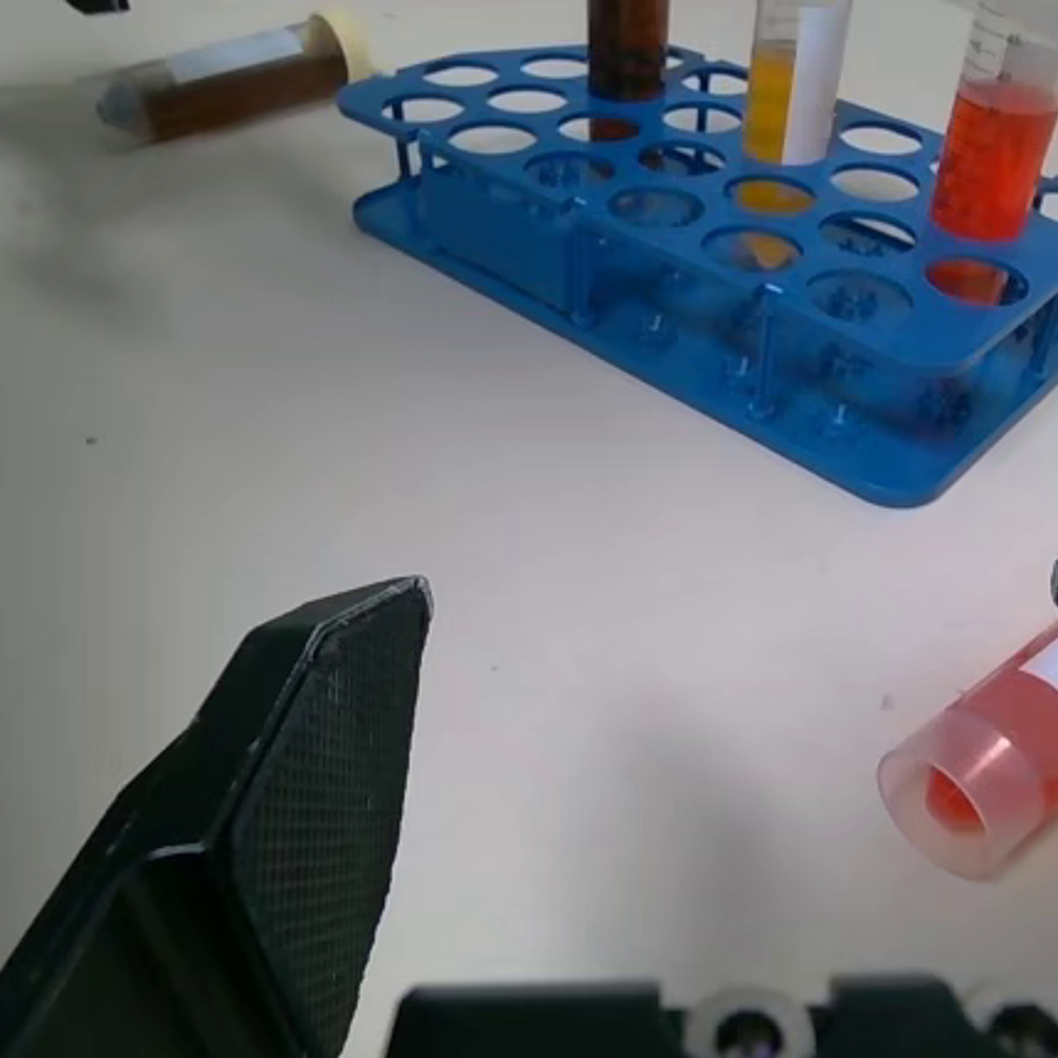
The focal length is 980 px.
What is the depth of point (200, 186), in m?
0.357
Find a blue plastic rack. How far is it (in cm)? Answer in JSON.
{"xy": [728, 260], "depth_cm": 26.6}
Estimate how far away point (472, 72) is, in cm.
38.7
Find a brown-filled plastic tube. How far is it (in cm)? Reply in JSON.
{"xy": [223, 77], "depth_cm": 38.5}
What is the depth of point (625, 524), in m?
0.250
